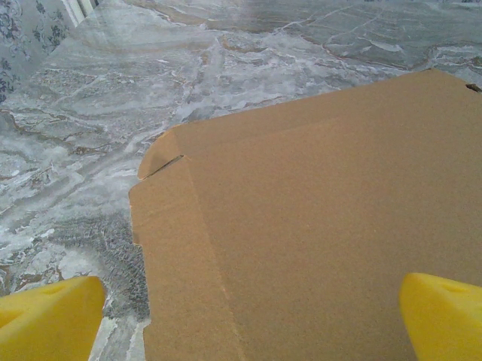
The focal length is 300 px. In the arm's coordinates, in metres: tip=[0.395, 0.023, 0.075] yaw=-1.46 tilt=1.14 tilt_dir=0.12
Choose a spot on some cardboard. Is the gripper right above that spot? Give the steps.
Cardboard: at (285, 217)
Where the gripper would land: (250, 320)
Offset right in the image ≈ 0.017 m
Offset up in the image ≈ 0.048 m
Image right, in the arm's axes = (cos(yaw), sin(yaw)) = (cos(-1.46), sin(-1.46)) = (0.111, -0.994)
Image up, in the arm's axes = (-sin(yaw), cos(yaw)) = (0.994, 0.111)
Move = offset right × image right + offset up × image up = 0.017 × (0.111, -0.994) + 0.048 × (0.994, 0.111) = (0.050, -0.012) m
Target = tip + move = (0.395, 0.023) + (0.050, -0.012) = (0.445, 0.011) m
Distance to move = √(0.050² + (-0.012)²) = 0.051 m
Lined up (within 0.02 m)? 0.051 ≥ 0.02, so no
